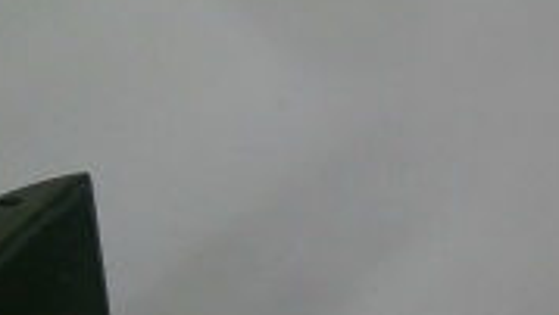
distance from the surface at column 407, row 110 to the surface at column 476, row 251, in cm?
4.6 centimetres.
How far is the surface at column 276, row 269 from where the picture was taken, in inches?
6.6 inches.
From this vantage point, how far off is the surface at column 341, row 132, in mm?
190 millimetres.
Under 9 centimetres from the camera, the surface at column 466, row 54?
No.
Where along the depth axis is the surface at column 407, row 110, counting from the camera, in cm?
19.7 centimetres.
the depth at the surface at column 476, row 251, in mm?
179 millimetres.
